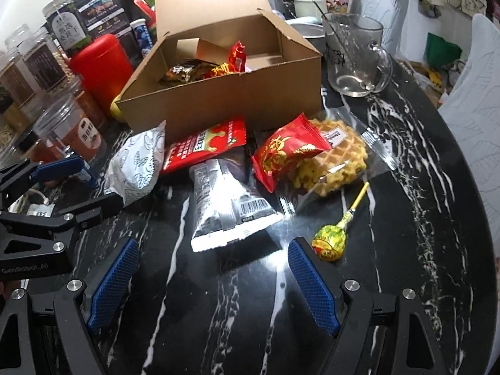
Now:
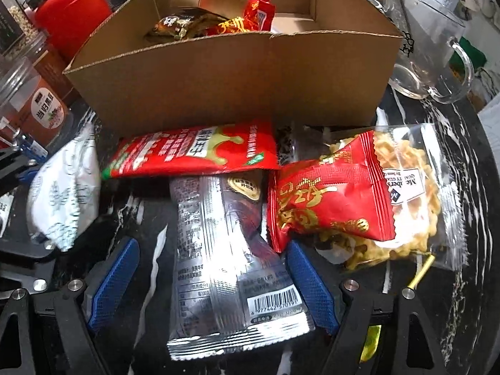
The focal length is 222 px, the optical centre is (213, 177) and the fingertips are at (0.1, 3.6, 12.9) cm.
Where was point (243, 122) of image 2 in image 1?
[224, 122]
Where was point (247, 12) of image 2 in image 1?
[230, 58]
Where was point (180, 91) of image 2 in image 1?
[187, 114]
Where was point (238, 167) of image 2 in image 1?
[223, 149]
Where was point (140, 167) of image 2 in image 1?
[168, 166]
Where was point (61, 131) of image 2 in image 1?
[98, 152]
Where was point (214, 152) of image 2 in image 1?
[209, 145]
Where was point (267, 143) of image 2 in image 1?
[239, 131]
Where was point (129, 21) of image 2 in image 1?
[147, 72]
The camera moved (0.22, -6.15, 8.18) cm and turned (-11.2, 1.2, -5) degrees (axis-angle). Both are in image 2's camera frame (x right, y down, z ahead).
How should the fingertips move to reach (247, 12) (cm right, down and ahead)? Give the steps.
Match in image 1: (230, 58)
Lens distortion: too large to triangulate
Depth ≈ 19.5 cm
Right of the camera ≈ 3.8 cm
Down from the camera ≈ -18.4 cm
From the fingertips = (right, down, depth) - fingertips = (3.8, -18.4, 19.5) - (0.1, 3.6, 12.9) = (3.7, -22.0, 6.6) cm
Would the fingertips close on that exact spot? no
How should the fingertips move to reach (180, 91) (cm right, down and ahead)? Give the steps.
Match in image 1: (187, 114)
Lens distortion: small
With the camera's turn undone = (187, 114) rotated by (11.2, -1.2, 5) degrees = (188, 61)
Disparity in y = 61 - 91 = -30 px
Pixels from centre = 61 - 177 = -116 px
Depth = (focal length · move down - pixels from centre · move ahead) / disparity = (222 · (-6.15) - (-116) · 8.18) / (-30) = (-1365.3 - (-948.88)) / (-30) = -416.42 / (-30) = 13.9 cm
Right of the camera ≈ -2.3 cm
Down from the camera ≈ -5.8 cm
From the fingertips = (right, down, depth) - fingertips = (-2.3, -5.8, 13.9) - (0.1, 3.6, 12.9) = (-2.4, -9.4, 1.0) cm
Would the fingertips close on that exact spot? no
